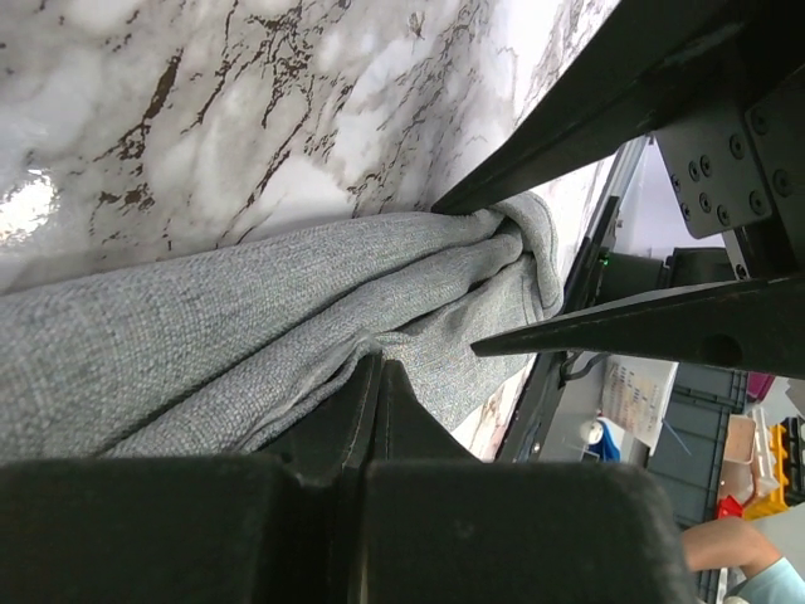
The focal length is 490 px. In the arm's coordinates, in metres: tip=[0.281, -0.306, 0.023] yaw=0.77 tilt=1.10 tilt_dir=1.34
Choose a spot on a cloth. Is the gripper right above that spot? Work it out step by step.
Cloth: pixel (194, 355)
Going straight down, the gripper lands at: (358, 362)
Offset right in the image: about -0.063 m
Offset up in the image: about 0.033 m
Image right, in the arm's axes = (cos(yaw), sin(yaw)) = (cos(0.77), sin(0.77)) = (0.718, 0.696)
Image up, in the arm's axes = (-sin(yaw), cos(yaw)) = (-0.696, 0.718)
Move = offset right * image right + offset up * image up = -0.063 * (0.718, 0.696) + 0.033 * (-0.696, 0.718) = (-0.068, -0.020) m
Target = tip + move = (0.281, -0.306) + (-0.068, -0.020) = (0.213, -0.326) m
Distance to move = sqrt((-0.068)^2 + (-0.020)^2) = 0.071 m
Lined up (within 0.02 m)? 0.071 >= 0.02, so no
